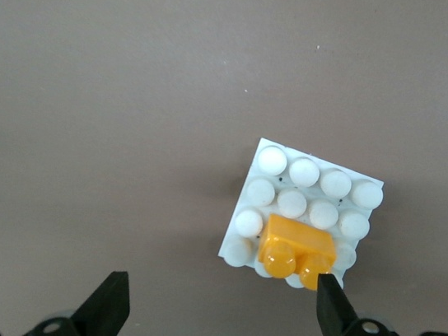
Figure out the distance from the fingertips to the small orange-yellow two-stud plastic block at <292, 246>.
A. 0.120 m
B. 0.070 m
A
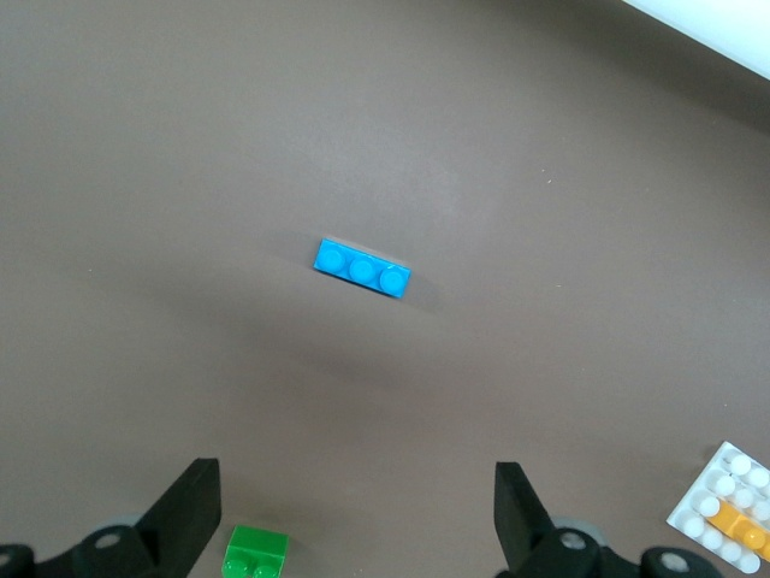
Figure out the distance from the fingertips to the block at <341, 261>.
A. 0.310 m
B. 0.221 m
A
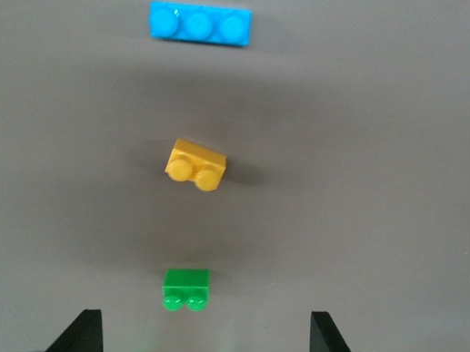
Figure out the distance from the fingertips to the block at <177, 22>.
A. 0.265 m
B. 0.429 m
A
